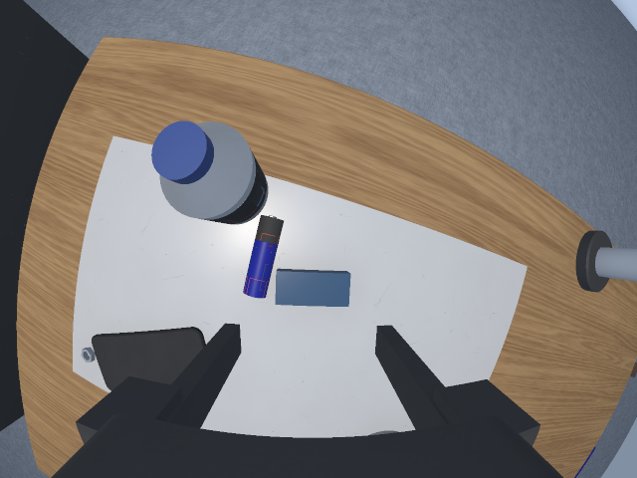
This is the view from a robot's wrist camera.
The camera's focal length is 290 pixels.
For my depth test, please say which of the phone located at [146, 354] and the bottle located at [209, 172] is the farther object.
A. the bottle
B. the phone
B
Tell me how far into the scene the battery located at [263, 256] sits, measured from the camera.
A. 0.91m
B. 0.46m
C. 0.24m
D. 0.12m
C
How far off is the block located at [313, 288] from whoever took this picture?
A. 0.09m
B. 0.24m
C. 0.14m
B
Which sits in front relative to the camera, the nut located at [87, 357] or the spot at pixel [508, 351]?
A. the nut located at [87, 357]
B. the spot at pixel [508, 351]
A
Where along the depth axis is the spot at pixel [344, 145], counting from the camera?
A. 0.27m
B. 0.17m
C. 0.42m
A
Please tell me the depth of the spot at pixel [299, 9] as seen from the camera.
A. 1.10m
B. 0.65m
A
